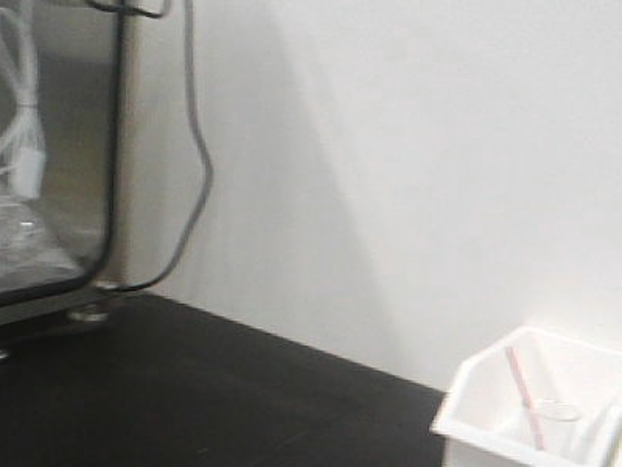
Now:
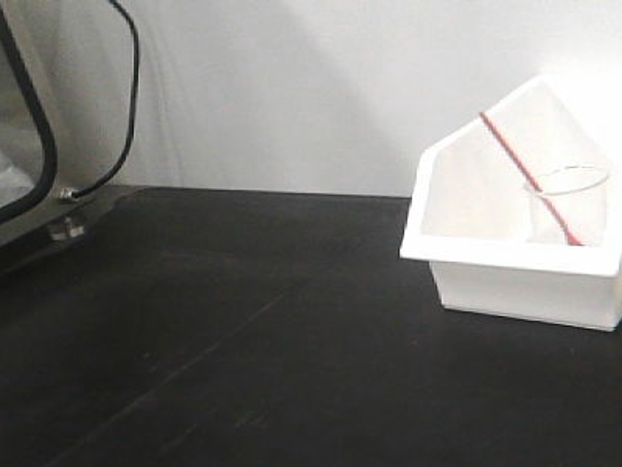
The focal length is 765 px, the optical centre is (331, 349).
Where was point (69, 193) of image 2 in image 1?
[109, 287]
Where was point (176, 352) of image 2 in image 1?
[226, 454]
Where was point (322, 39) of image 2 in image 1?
[366, 242]
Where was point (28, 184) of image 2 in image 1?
[74, 268]
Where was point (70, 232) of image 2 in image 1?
[86, 317]
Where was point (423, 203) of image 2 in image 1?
[457, 396]
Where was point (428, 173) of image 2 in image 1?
[464, 377]
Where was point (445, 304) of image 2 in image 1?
out of view
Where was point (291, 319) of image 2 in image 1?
[321, 451]
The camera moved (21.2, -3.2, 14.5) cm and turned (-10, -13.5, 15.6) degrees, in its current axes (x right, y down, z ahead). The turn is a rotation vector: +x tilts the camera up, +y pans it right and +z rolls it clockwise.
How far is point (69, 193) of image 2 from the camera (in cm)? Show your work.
Match in image 1: (109, 287)
Lens distortion: small
Corrected for the turn = (109, 287) rotated by (10, 13.5, -15.6) degrees = (264, 193)
Shift in x = 264 - 69 = 195 px
Pixels from centre = 264 - 331 = -67 px
Depth = (focal length * move right - pixels from centre * move ahead) / shift = (765 * 21.2 - (-67) * 14.5) / 195 = (16218 - (-971.5)) / 195 = 17189.5 / 195 = 88.2 cm
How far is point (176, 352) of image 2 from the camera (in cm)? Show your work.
Match in image 1: (226, 454)
Lens distortion: small
Corrected for the turn = (226, 454) rotated by (10, 13.5, -15.6) degrees = (419, 320)
Shift in x = 419 - 176 = 243 px
Pixels from centre = 419 - 331 = 88 px
Depth = (focal length * move right - pixels from centre * move ahead) / shift = (765 * 21.2 - 88 * 14.5) / 243 = (16218 - 1276) / 243 = 14942 / 243 = 61.5 cm
